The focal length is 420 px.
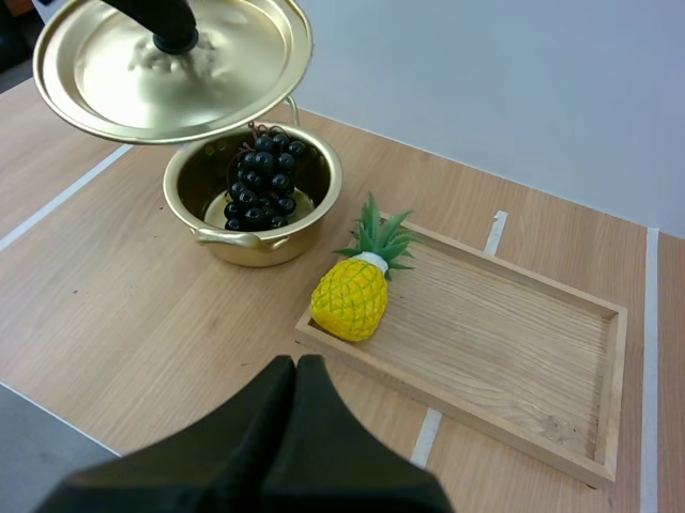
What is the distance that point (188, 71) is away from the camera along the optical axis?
10.06 inches

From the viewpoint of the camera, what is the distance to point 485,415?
1.036ft

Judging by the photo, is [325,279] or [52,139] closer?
[325,279]

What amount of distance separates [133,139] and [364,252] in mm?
196

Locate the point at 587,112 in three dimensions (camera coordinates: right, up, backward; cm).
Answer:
(24.4, 15.0, -41.5)

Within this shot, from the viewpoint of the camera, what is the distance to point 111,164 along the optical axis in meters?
0.49

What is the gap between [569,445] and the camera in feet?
1.05

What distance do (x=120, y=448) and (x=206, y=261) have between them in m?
0.18

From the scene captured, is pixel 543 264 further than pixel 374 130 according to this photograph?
No

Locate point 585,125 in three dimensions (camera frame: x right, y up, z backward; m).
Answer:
(0.249, 0.140, -0.425)

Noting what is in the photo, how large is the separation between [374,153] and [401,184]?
0.207ft

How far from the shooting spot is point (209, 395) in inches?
13.22

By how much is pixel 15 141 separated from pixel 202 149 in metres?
0.27

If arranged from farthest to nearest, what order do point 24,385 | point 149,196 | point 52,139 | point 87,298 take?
point 52,139 → point 149,196 → point 87,298 → point 24,385

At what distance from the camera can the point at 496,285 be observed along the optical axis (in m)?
0.40

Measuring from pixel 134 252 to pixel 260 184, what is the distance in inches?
5.72

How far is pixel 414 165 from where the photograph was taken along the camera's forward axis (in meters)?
0.52

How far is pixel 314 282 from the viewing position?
1.335ft

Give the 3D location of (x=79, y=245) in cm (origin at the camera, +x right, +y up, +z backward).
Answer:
(-27.0, 1.6, -41.8)

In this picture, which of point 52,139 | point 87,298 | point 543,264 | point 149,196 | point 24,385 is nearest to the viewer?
point 24,385

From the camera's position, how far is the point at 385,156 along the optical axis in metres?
0.53

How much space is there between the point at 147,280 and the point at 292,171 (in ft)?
0.58
